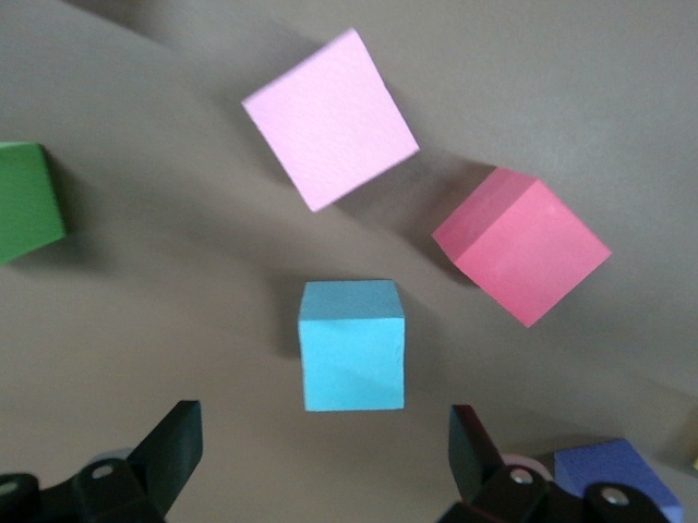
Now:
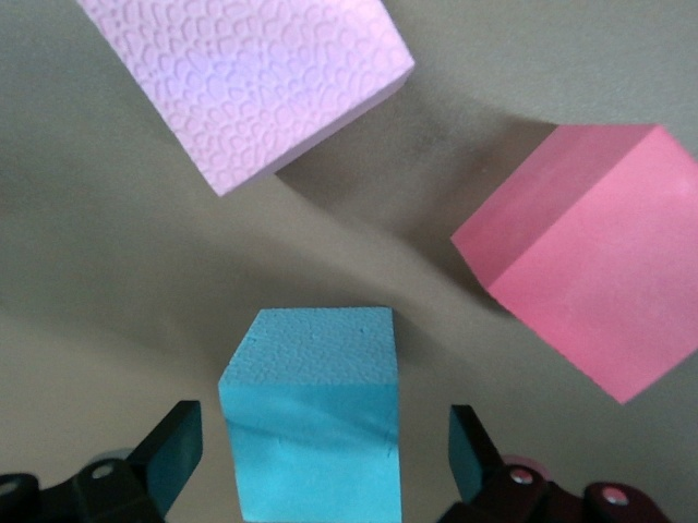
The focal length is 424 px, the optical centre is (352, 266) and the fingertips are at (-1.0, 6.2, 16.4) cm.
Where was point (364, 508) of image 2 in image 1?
[381, 397]
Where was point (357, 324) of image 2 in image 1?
[373, 289]
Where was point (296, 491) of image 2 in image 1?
[339, 389]
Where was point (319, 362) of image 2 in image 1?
[355, 309]
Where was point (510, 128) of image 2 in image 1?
[468, 168]
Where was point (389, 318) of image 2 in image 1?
[393, 286]
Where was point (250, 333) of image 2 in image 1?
[306, 295]
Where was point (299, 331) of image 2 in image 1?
[337, 294]
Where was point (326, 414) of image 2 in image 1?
[359, 338]
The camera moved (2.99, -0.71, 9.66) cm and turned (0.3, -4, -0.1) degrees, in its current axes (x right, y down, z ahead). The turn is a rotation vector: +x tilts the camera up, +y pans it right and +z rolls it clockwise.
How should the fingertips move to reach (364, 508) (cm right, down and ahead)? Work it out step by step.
In image 1: (381, 397)
Lens distortion: small
Without the rotation = (381, 397) rotated by (-0.3, 4, 0.1) degrees = (411, 400)
Parallax in y = 400 - 508 = -108 px
Pixels from centre = 400 - 266 = 134 px
Depth = (focal length * move down - pixels from centre * move ahead) / parallax = (424 * (-0.71) - 134 * 9.66) / (-108) = (-301.04 - 1294.44) / (-108) = -1595.48 / (-108) = 14.8 cm
Right of the camera = (x - centre x) * depth / focal length = (364 - 352) * 14.8 / 424 = 0.4 cm
Down from the camera = (y - centre y) * depth / focal length = (508 - 266) * 14.8 / 424 = 8.4 cm
From the fingertips = (right, down, depth) - fingertips = (0.4, 8.4, 14.8) - (-1.0, 6.2, 16.4) = (1.4, 2.2, -1.6) cm
Would closing now pinch that exact spot? no
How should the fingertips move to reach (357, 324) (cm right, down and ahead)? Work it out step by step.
In image 1: (373, 289)
Lens distortion: small
Without the rotation = (373, 289) rotated by (-0.3, 4, 0.1) degrees = (403, 291)
Parallax in x = 403 - 357 = 46 px
Pixels from centre = 403 - 352 = 51 px
Depth = (focal length * move right - pixels from centre * move ahead) / parallax = (424 * 2.99 - 51 * 9.66) / 46 = (1267.76 - 492.66) / 46 = 775.1 / 46 = 16.9 cm
Right of the camera = (x - centre x) * depth / focal length = (357 - 352) * 16.9 / 424 = 0.2 cm
Down from the camera = (y - centre y) * depth / focal length = (324 - 266) * 16.9 / 424 = 2.3 cm
From the fingertips = (right, down, depth) - fingertips = (0.2, 2.3, 16.9) - (-1.0, 6.2, 16.4) = (1.2, -3.9, 0.5) cm
Would closing now pinch that exact spot? no
